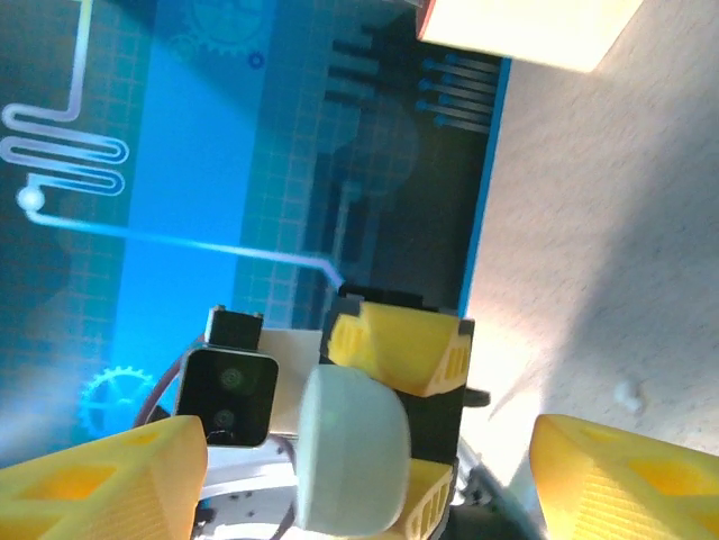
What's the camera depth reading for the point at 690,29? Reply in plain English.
Close to 362 mm.
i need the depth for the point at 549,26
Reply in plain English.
Looks like 449 mm.
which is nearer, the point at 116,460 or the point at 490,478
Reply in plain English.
Should be the point at 116,460.
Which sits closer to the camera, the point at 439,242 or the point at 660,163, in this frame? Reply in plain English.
the point at 660,163
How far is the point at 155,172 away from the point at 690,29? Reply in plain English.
They're about 733 mm apart.
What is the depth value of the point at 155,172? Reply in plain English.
It's about 746 mm away.
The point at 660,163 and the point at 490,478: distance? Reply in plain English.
Somewhere around 422 mm.
